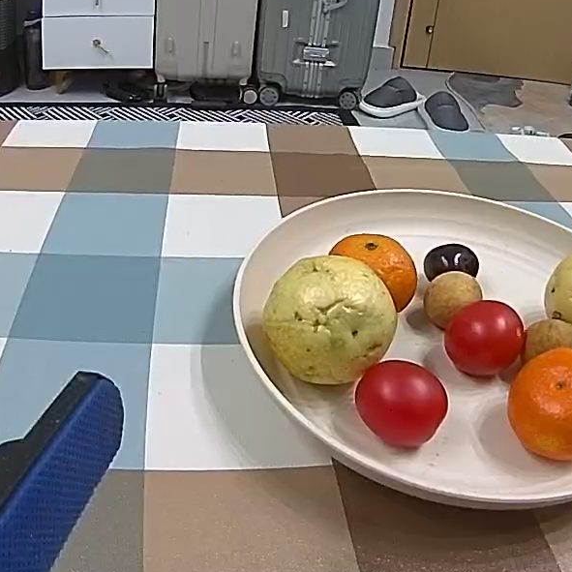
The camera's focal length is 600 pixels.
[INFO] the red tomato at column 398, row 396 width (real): 0.036 m
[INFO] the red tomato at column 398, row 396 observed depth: 0.217 m
